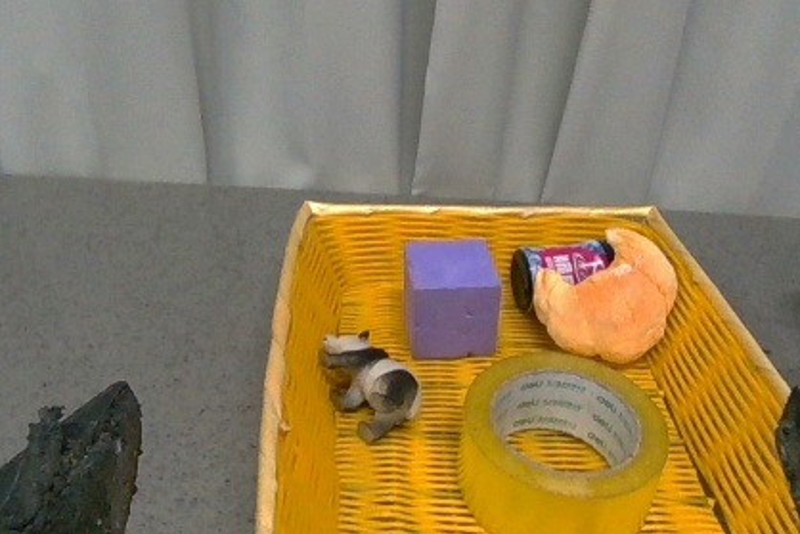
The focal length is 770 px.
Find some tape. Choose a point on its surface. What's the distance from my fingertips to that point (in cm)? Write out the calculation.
Where the fingertips would meet: pixel (459, 410), depth ~ 10.2 cm
Tape: pixel (559, 513), depth ~ 37.6 cm
Ahead = object depth - fingertip depth = 37.6 - 10.2 = 27.4 cm
Right of the fingertips ~ 7.8 cm
Down from the fingertips ~ 10.1 cm
Straight-line distance = sqrt(ahead**2 + right**2 + down**2) = sqrt(27.4**2 + 7.8**2 + 10.1**2) = 30.2 cm
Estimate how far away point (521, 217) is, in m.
0.59
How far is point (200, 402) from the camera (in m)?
0.49
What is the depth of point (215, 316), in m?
0.57
